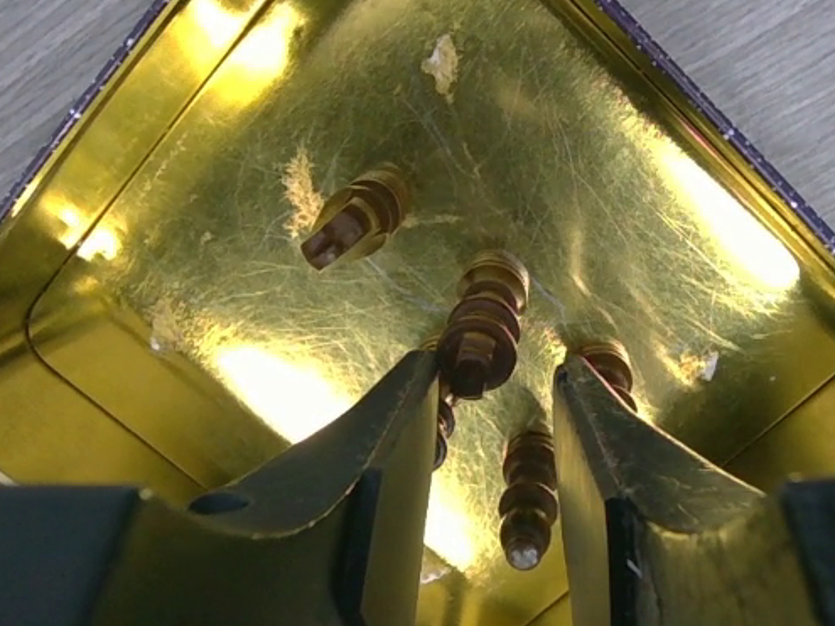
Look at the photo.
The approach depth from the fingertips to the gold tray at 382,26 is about 76 mm.
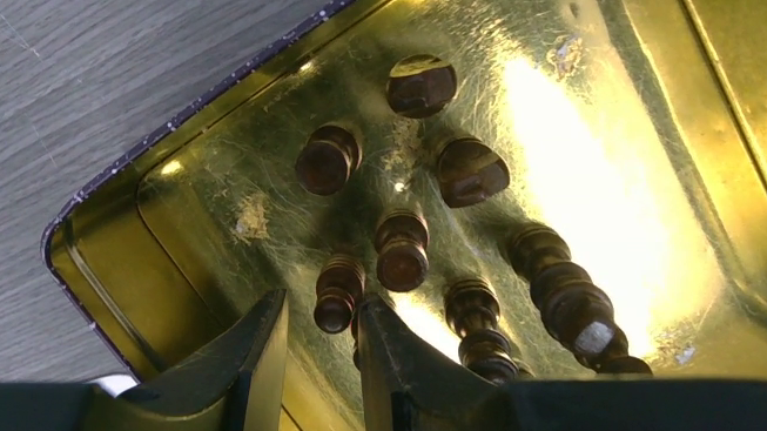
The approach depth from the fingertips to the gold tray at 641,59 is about 46 mm.
